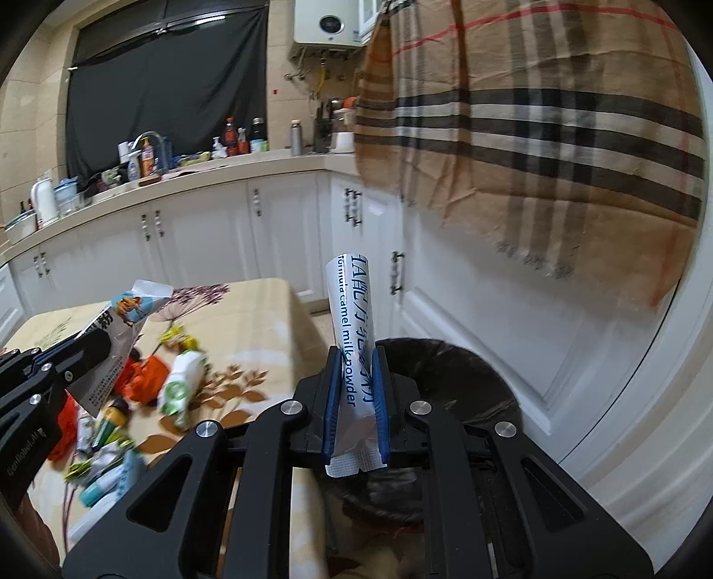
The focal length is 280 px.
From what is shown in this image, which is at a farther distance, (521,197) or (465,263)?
(465,263)

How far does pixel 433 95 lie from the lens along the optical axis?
341 millimetres

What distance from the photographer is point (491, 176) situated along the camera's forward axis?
0.294m

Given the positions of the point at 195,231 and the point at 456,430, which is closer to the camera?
the point at 456,430

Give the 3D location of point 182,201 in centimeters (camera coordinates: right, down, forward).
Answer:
(-70.3, -34.1, 90.3)

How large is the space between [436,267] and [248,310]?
0.370 metres

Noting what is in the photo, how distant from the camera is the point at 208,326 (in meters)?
0.316

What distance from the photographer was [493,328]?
1.360 feet

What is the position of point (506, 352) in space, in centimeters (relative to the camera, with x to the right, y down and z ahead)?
(24.2, 10.8, 39.2)

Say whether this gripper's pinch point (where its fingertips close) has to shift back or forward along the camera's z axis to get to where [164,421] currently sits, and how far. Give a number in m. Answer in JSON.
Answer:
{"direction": "forward", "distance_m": 0.056}

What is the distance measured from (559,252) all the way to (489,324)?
213 mm

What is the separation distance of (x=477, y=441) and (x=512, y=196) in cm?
29.7

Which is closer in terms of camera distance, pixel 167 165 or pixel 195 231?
pixel 195 231

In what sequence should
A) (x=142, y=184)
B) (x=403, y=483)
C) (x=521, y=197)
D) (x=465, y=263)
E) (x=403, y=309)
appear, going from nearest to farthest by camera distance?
1. (x=521, y=197)
2. (x=403, y=483)
3. (x=465, y=263)
4. (x=403, y=309)
5. (x=142, y=184)

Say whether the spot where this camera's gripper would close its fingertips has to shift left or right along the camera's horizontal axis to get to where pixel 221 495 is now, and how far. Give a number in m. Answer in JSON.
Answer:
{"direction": "left", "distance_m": 0.036}

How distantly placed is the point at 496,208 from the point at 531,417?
32.9 cm

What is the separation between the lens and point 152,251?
92.8 centimetres

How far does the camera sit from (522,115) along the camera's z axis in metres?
0.219

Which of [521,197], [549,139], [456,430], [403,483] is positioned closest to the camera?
[456,430]

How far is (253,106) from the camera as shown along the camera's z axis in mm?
1289

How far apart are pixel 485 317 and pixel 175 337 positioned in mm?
460

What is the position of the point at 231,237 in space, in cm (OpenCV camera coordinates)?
(-53.3, -20.7, 105.5)

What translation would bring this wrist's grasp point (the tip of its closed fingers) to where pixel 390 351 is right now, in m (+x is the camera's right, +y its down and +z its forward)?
(0.047, 0.061, 0.275)

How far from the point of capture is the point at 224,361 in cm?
26.3

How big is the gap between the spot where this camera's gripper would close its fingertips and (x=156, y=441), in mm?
209

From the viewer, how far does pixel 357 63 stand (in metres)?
1.244

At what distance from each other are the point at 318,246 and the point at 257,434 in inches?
47.19
